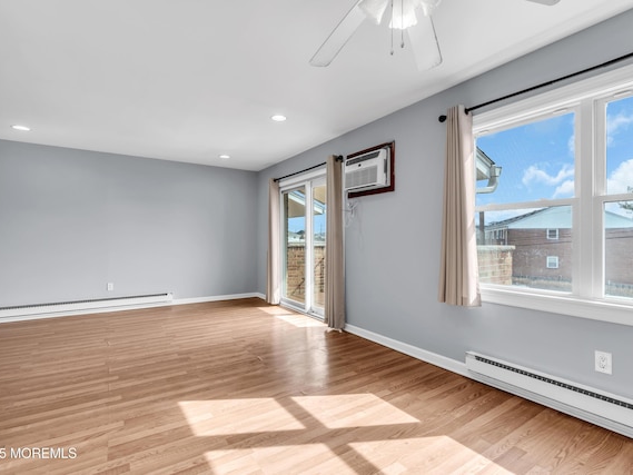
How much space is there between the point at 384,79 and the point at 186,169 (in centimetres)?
422

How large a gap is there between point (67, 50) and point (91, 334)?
3.15 meters

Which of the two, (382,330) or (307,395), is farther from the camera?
(382,330)

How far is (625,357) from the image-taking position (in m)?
1.93

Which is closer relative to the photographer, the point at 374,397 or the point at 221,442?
the point at 221,442

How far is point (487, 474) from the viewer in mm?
1647

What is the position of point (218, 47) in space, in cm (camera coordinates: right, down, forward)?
(-69, -133, 235)

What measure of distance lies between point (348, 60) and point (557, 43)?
1.41m

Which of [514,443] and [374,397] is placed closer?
[514,443]

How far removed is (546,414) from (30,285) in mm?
6125

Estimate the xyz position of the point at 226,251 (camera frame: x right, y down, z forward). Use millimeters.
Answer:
(-1688, 273, 6273)

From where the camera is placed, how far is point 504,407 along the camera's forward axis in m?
2.26

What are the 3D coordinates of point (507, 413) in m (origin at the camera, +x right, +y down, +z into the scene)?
(1.27, 1.17, 2.19)

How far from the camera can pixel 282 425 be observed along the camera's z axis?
82.5 inches

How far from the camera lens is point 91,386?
2.65m

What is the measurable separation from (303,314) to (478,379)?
288 centimetres

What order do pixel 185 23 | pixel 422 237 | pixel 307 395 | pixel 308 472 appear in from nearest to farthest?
pixel 308 472, pixel 185 23, pixel 307 395, pixel 422 237

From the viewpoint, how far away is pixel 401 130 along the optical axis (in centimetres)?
342

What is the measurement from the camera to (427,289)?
3.12 meters

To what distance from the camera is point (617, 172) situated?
2044mm

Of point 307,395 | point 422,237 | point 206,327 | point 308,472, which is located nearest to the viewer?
point 308,472

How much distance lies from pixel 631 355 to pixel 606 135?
1346mm

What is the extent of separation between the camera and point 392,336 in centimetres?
353
